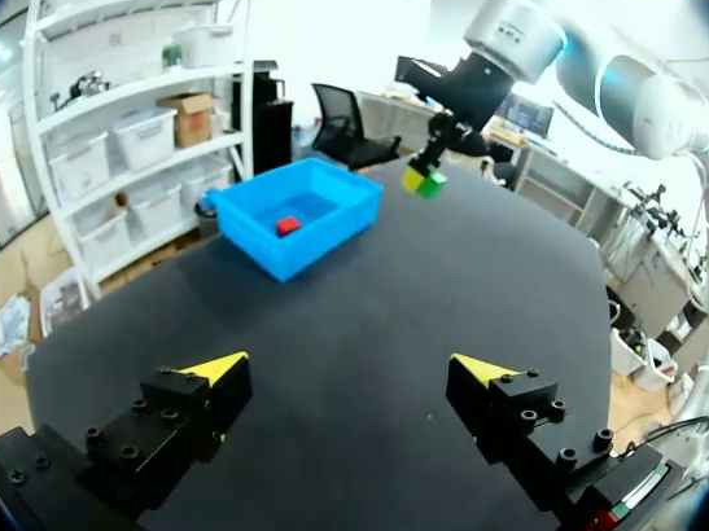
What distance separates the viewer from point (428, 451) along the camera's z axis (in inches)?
8.42

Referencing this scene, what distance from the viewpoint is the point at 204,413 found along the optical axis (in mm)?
64

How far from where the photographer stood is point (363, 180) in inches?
17.88

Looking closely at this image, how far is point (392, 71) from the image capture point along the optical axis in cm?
274.7

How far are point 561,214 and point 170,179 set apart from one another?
3505 millimetres

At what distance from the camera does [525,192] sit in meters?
2.45

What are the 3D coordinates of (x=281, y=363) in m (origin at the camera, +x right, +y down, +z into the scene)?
(-0.075, 0.103, 0.267)

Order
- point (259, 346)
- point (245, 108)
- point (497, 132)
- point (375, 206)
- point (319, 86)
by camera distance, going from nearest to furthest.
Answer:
point (259, 346)
point (375, 206)
point (245, 108)
point (319, 86)
point (497, 132)

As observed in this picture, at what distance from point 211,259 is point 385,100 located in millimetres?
2614

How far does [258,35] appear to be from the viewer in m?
1.39

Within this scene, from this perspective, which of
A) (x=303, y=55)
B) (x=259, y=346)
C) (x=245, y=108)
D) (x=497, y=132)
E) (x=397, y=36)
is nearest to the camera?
(x=259, y=346)

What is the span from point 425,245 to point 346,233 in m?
0.14

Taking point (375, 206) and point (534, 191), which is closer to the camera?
point (375, 206)

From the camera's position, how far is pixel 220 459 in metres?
0.18

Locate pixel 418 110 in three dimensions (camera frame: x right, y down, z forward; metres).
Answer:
(0.607, -1.453, 2.235)

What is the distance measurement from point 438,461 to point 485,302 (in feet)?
0.81

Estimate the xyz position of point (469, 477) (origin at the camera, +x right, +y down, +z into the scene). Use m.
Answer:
(0.114, 0.209, 0.191)

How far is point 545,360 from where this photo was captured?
30.5 centimetres

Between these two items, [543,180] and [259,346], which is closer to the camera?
[259,346]

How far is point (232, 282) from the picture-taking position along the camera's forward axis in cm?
33.8

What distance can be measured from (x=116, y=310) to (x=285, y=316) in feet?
0.79

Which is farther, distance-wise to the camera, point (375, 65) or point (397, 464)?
point (375, 65)

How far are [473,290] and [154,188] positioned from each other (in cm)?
154.9
